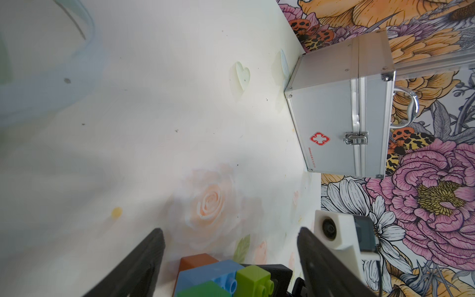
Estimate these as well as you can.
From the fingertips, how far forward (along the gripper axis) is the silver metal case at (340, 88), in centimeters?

23.3

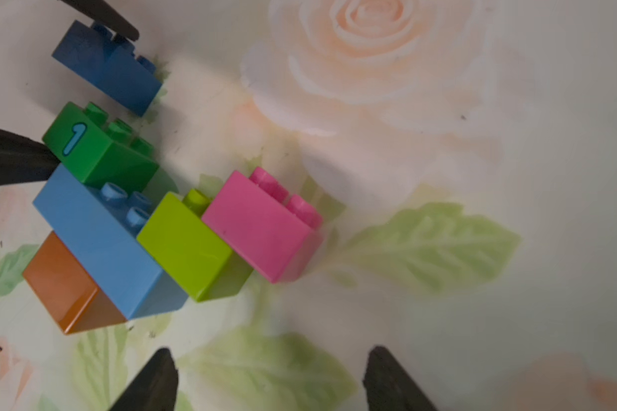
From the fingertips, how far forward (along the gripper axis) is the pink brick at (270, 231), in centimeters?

2.4

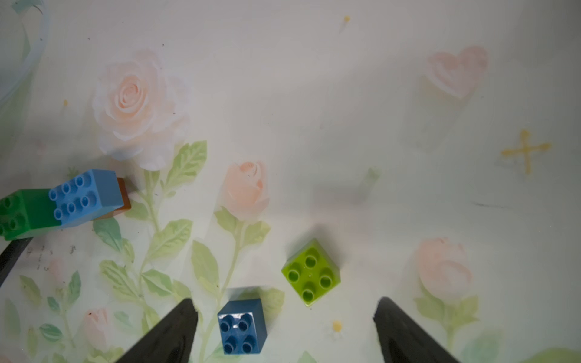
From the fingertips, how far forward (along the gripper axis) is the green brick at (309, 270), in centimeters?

5.0

